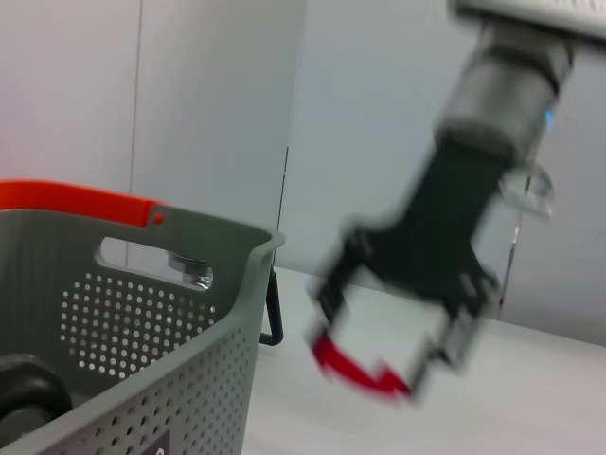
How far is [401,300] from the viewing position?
0.906 meters

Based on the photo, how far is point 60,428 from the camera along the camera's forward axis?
8.56 inches

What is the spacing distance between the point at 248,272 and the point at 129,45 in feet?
1.203

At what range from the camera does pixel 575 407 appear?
2.071 ft

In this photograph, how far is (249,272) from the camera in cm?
35.3

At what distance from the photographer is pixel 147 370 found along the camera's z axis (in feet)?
0.879

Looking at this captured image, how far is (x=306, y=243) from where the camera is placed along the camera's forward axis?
3.316 feet

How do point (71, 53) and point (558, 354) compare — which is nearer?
point (71, 53)

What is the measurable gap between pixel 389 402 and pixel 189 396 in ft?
1.056

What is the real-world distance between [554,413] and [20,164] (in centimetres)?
57.9

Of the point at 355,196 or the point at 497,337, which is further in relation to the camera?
the point at 355,196

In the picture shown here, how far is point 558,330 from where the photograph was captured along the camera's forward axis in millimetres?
902

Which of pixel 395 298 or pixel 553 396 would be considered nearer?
pixel 553 396

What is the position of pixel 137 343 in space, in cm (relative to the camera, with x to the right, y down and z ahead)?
(-13.4, 9.5, 49.1)

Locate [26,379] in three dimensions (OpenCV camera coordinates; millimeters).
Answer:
(-187, 103, 405)

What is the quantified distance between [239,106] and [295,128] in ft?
0.572

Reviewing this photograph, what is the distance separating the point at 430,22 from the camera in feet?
2.914

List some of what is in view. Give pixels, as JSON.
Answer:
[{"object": "red block", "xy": [355, 368]}]
